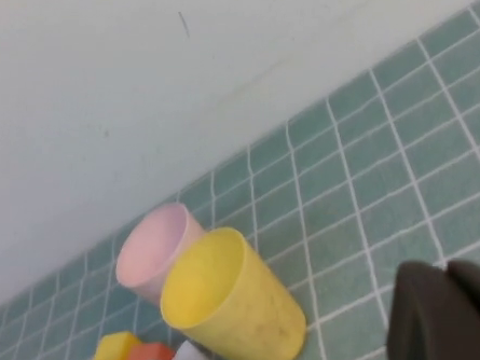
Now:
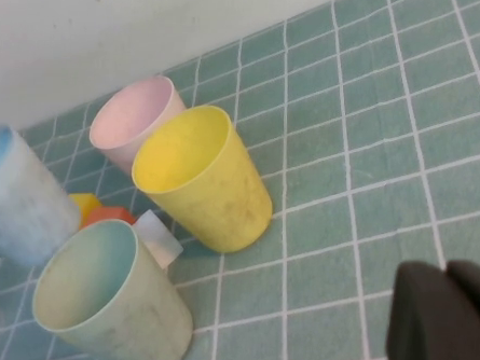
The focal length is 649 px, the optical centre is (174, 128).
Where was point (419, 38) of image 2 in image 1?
[413, 122]
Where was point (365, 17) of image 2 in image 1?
[359, 109]
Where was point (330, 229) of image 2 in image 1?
[365, 333]
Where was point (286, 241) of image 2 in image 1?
[325, 354]
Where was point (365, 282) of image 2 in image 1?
out of view
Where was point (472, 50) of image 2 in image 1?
[467, 126]
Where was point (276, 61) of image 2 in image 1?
[285, 165]
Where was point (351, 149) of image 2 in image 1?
[370, 245]
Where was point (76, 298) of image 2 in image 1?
out of view
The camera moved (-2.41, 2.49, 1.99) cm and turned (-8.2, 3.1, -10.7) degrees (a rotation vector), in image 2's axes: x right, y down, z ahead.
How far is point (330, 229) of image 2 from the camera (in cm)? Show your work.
In image 1: (365, 333)
Lens distortion: small
With the camera's turn undone = (365, 333) rotated by (8.2, -3.1, 10.7) degrees = (291, 260)
Parallax in x = 291 - 330 = -39 px
Pixels from centre = 291 - 174 = 117 px
Depth = (focal length * move right - pixels from centre * move ahead) / parallax = (649 * (-2.41) - 117 * 1.99) / (-39) = (-1564.09 - 232.83) / (-39) = -1796.92 / (-39) = 46.1 cm
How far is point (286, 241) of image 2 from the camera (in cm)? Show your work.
In image 1: (325, 354)
Lens distortion: small
With the camera's turn undone = (325, 354) rotated by (8.2, -3.1, 10.7) degrees = (249, 272)
Parallax in x = 249 - 286 = -37 px
Pixels from centre = 249 - 174 = 75 px
Depth = (focal length * move right - pixels from centre * move ahead) / parallax = (649 * (-2.41) - 75 * 1.99) / (-37) = (-1564.09 - 149.25) / (-37) = -1713.34 / (-37) = 46.3 cm
